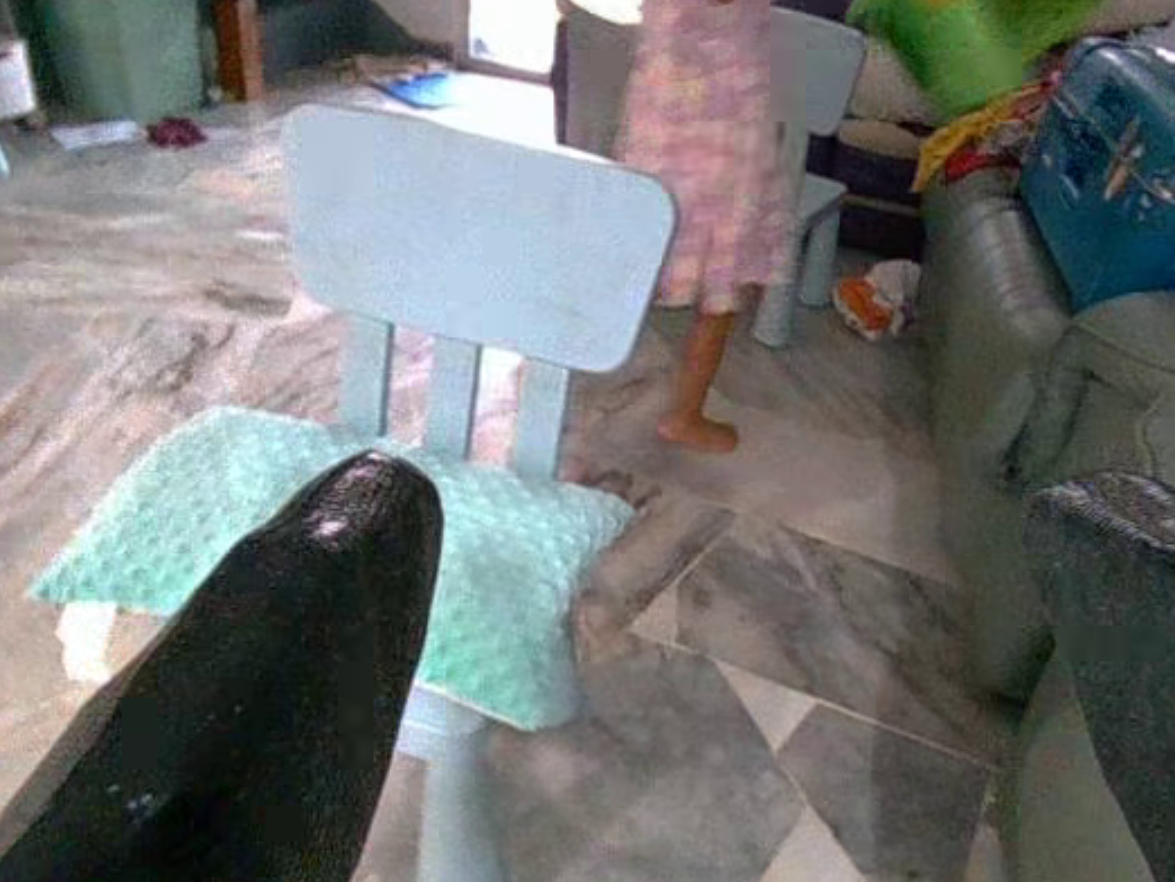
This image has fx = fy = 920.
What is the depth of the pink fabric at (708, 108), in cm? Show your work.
True span: about 18.9 cm
Opposite edges: (627, 117), (768, 103)
Apparent span = sqrt((768 - 627)^2 + (117 - 103)^2) = 142 px
Distance = focal length * true span / apparent span = 920 * 18.9 / 142 = 122.5 cm
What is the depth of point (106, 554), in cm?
72.5
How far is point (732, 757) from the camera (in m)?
1.06
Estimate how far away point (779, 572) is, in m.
1.33
